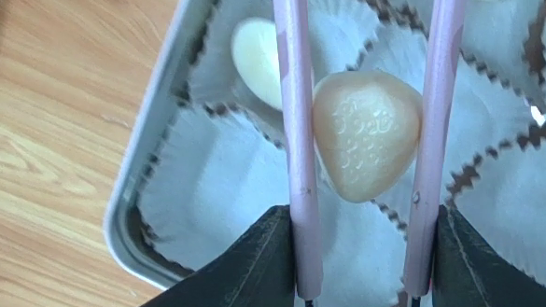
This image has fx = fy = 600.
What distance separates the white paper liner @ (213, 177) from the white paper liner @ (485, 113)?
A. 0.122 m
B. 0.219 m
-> A
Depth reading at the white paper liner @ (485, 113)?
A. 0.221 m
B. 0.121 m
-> A
